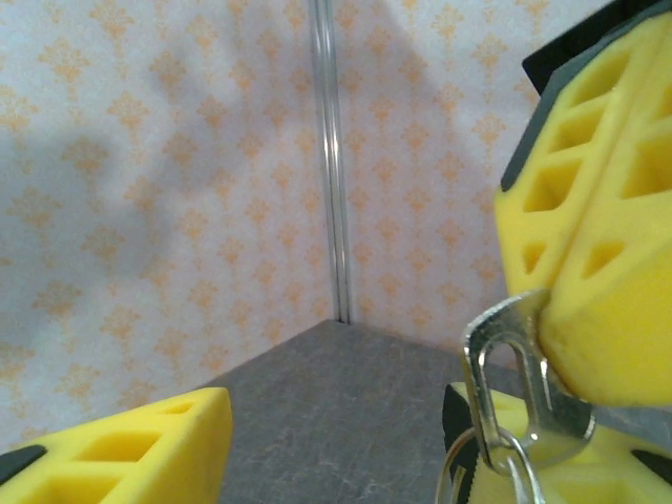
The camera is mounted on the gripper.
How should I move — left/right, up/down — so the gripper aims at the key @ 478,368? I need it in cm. 2.0 centimeters right, then 3.2 centimeters up
